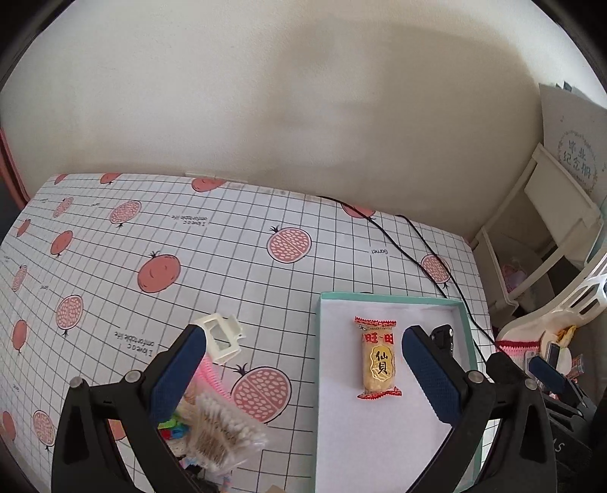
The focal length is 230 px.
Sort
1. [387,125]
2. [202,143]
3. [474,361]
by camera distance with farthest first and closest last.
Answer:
[202,143]
[387,125]
[474,361]

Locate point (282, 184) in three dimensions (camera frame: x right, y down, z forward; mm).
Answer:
(-46, -168, 494)

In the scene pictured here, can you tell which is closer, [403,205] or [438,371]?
[438,371]

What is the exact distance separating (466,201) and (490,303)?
24.1 centimetres

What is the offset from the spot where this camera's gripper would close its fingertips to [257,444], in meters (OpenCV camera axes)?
(-0.036, 0.109, 0.009)

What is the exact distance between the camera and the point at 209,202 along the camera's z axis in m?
0.38

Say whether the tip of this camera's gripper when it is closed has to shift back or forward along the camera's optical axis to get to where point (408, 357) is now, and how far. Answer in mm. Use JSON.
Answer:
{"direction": "back", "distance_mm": 33}

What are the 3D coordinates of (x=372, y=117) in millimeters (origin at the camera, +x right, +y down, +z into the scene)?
(126, -258, 349)

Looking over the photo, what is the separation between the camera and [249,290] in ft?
0.97

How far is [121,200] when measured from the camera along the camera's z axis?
35.8 cm

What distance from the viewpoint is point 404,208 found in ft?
1.62

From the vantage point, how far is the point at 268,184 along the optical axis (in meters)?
0.50

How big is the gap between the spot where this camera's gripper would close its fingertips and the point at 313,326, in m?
0.16

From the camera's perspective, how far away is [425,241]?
0.39 metres

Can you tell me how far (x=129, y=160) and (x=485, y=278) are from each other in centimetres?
95.1

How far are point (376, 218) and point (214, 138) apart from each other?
36.7cm

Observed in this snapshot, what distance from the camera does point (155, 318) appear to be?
25.0 cm

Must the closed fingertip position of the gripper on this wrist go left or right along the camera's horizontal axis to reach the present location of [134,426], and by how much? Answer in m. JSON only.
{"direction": "left", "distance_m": 0.046}

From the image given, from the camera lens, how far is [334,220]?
15.49 inches

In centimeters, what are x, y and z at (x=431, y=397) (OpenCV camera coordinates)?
(5.1, 5.4, 7.1)

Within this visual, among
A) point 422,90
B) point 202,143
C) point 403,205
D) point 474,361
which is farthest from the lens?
point 403,205

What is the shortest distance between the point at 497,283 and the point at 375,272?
31.7 cm

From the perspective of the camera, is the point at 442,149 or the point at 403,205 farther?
the point at 403,205

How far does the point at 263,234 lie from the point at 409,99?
0.35 metres

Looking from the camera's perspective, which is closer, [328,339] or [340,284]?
[328,339]

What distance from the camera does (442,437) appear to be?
0.653ft

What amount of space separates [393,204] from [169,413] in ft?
1.74
